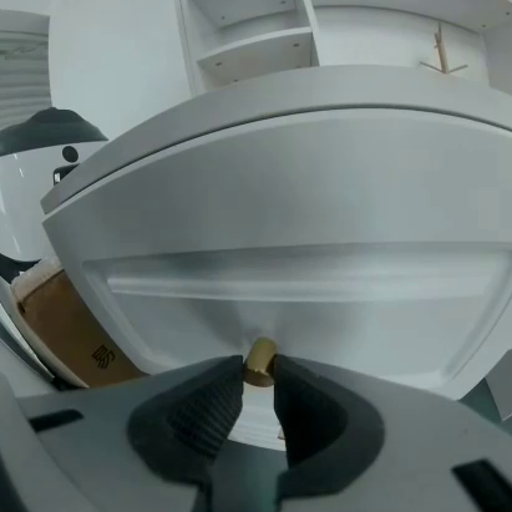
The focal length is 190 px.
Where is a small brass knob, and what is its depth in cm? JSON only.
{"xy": [257, 374], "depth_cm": 8.6}
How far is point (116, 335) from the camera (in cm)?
15.3
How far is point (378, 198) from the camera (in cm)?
6.2
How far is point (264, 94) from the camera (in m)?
0.054
